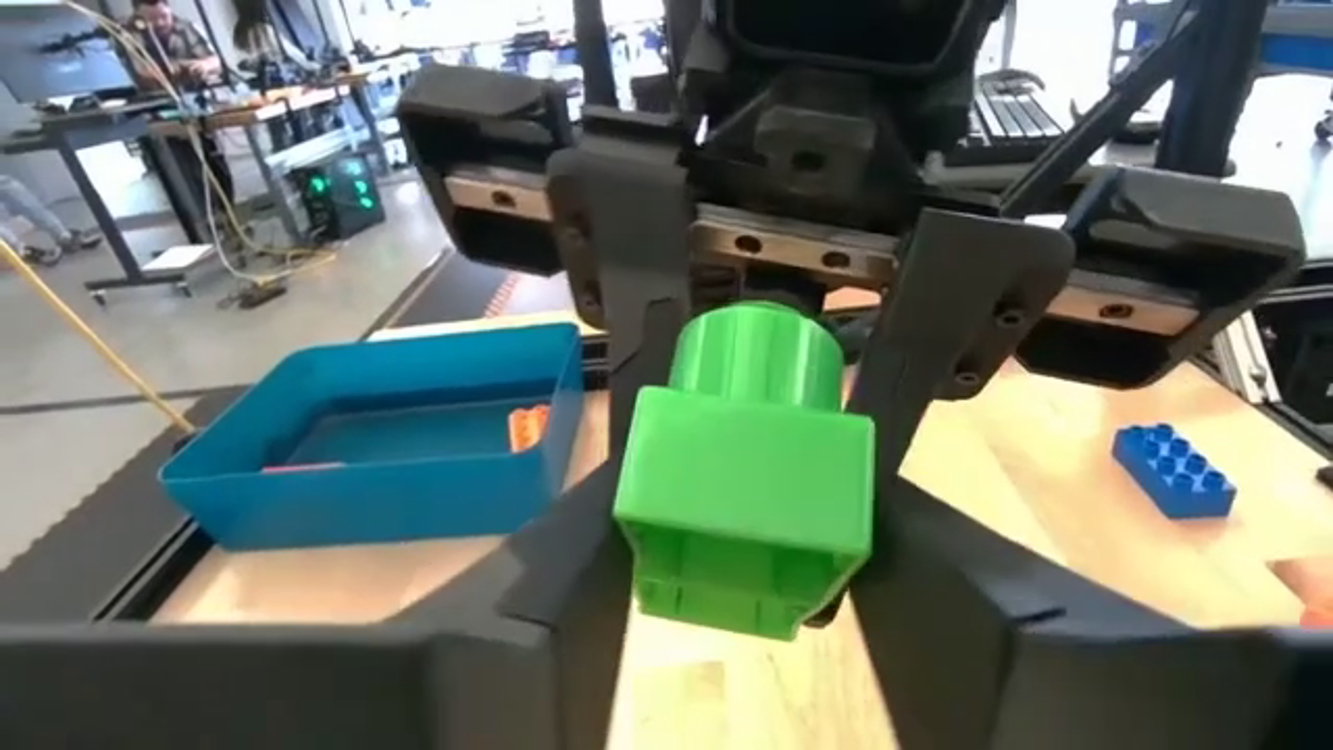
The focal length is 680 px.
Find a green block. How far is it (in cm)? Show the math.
Position in the image: (746, 476)
Endpoints: (618, 499), (871, 533)
Size in the image = √((871 − 618)² + (533 − 499)²) = 255 px
Real size ≈ 3.0 cm
Depth = focal length × real size ÷ size in the image = 680 × 3.0 ÷ 255 = 8.0 cm
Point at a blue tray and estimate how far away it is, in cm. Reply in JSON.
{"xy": [386, 413], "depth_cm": 57.8}
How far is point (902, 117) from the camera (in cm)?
14.0
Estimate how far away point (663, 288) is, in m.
0.140
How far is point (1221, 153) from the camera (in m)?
0.483
